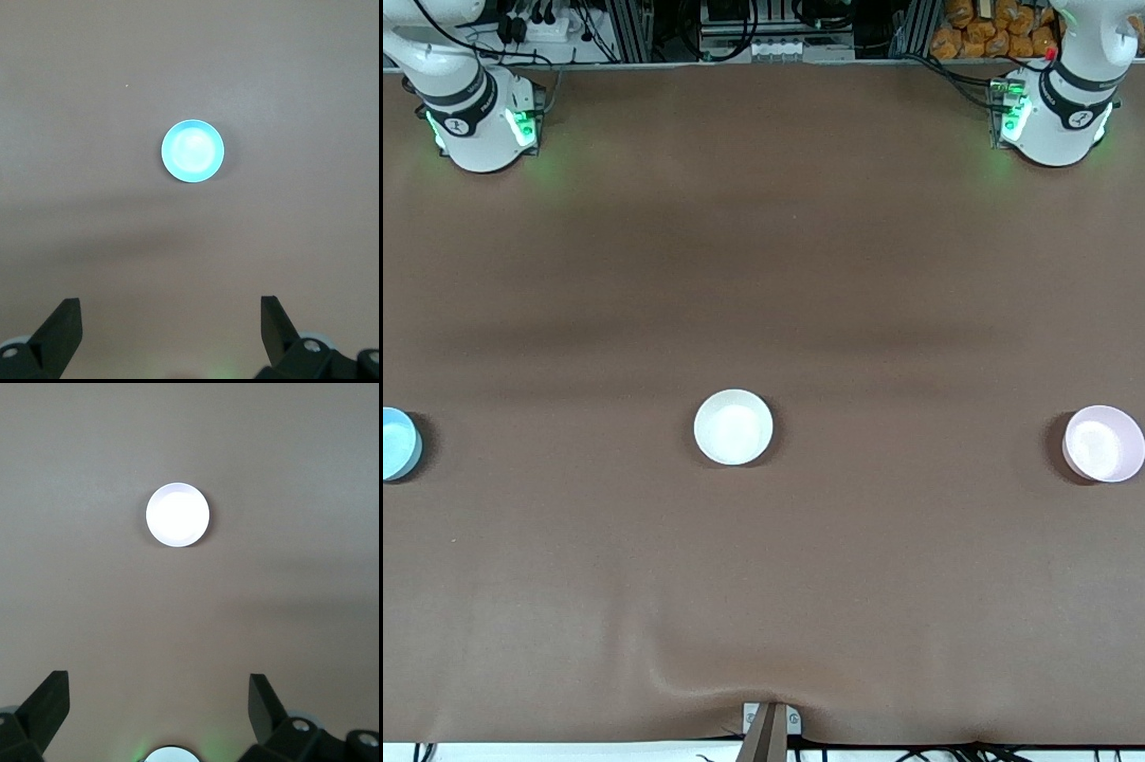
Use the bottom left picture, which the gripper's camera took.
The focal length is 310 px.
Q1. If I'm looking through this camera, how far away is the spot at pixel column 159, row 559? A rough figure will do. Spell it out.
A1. sixty-four centimetres

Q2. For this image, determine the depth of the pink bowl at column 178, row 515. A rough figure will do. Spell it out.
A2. sixty-two centimetres

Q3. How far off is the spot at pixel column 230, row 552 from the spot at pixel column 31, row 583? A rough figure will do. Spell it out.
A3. forty-four centimetres

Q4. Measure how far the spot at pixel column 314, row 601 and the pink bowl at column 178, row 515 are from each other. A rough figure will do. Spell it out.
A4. thirty-three centimetres

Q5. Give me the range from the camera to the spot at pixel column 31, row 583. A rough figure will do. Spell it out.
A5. sixty-six centimetres

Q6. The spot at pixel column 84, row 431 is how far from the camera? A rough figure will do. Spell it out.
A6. sixty centimetres

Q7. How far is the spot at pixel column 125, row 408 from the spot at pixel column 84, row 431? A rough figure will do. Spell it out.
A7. nine centimetres

